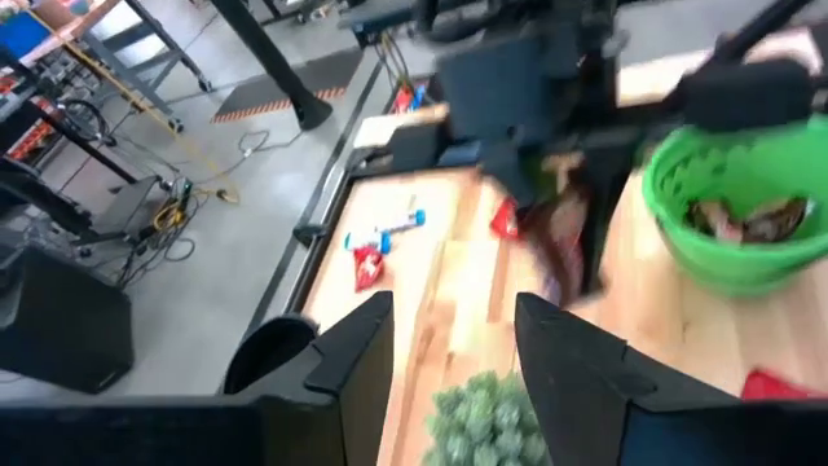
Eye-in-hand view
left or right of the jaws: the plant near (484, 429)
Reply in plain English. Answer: With the gripper as reference, the plant near (484, 429) sits to the right.
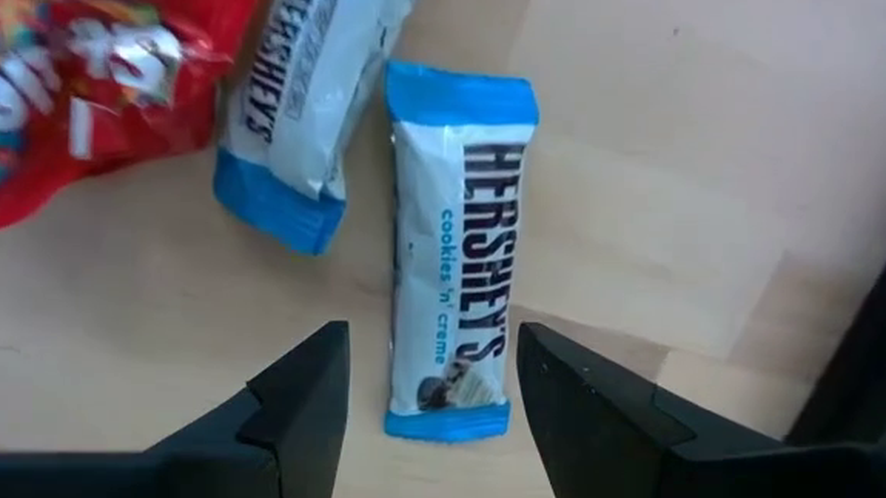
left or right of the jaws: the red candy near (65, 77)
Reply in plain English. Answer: With the gripper as reference, the red candy near (65, 77) sits to the left.
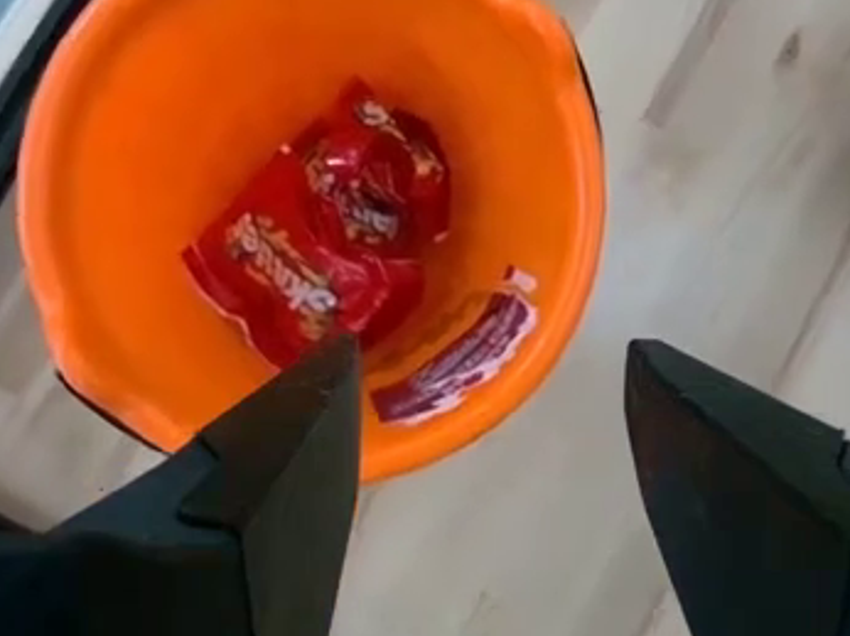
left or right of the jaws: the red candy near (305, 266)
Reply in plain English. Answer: With the gripper as reference, the red candy near (305, 266) sits to the left.
